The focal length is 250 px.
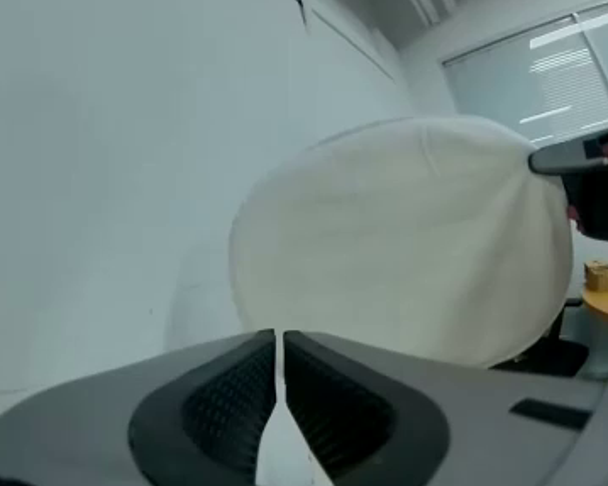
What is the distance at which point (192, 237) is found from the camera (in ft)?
1.363

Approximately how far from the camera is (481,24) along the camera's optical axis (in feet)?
4.412

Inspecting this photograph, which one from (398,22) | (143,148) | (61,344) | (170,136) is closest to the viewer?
(61,344)

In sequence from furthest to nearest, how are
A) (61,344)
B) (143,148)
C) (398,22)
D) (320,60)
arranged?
(398,22) → (320,60) → (143,148) → (61,344)

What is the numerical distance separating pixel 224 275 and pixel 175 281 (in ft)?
0.309

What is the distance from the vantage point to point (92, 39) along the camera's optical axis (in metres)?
0.267

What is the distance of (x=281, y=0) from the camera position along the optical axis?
2.238 ft

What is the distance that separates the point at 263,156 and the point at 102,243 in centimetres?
37.6

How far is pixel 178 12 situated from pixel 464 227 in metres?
0.682

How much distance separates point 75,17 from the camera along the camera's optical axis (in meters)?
0.235

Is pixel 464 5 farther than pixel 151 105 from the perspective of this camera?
Yes

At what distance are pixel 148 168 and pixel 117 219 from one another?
9.9 centimetres

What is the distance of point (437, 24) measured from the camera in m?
1.550

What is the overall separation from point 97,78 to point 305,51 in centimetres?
70.7

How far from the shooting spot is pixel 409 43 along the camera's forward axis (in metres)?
1.742

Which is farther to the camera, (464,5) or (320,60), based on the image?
(464,5)

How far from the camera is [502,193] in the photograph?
0.785 feet

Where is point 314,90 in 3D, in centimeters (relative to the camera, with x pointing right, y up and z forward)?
(4.2, 49.5, 74.5)

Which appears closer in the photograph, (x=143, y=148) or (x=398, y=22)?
(x=143, y=148)

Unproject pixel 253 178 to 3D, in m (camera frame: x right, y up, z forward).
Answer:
(-0.108, 0.137, 0.527)

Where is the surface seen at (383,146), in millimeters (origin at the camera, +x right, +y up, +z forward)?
(83, 96, 245)

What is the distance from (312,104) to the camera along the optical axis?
2.384ft

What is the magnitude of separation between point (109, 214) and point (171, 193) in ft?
0.358
